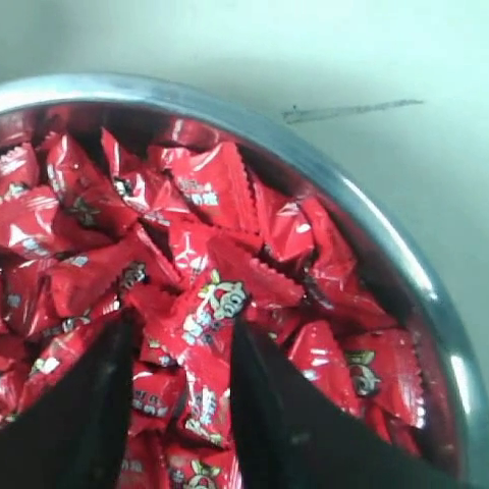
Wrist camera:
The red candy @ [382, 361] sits 7 cm from the gripper's fingertips.
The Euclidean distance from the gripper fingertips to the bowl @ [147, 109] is 7 cm.
